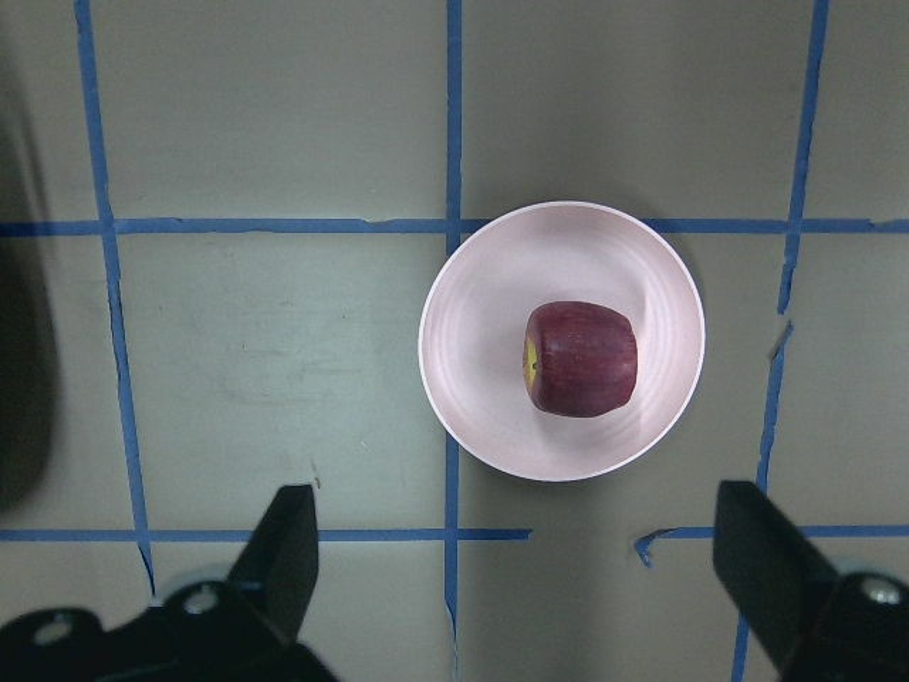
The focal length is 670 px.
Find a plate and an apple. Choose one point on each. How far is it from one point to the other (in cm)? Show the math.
Plate: at (541, 255), depth ≈ 46.4 cm
Apple: at (578, 344), depth ≈ 40.3 cm
Difference in the image plane ≈ 6.4 cm
Depth difference = 46.4 - 40.3 = 6.1 cm
Distance = sqrt(difference in the image plane^2 + depth difference^2) = sqrt(6.4^2 + 6.1^2) = 8.8 cm
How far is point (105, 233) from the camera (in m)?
0.459
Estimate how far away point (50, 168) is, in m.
0.448
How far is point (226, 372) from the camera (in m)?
0.484
